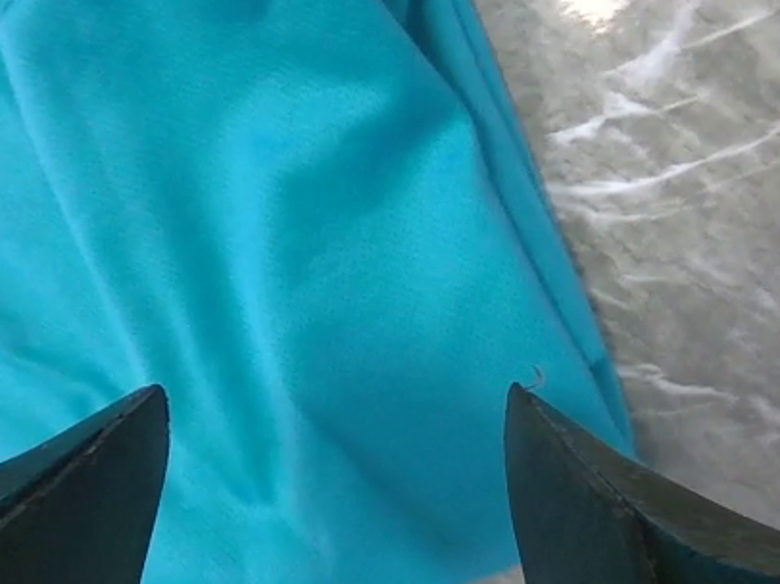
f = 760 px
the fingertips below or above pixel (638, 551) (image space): Above.
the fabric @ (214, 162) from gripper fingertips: 6.3 cm.
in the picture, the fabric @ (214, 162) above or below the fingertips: Above.
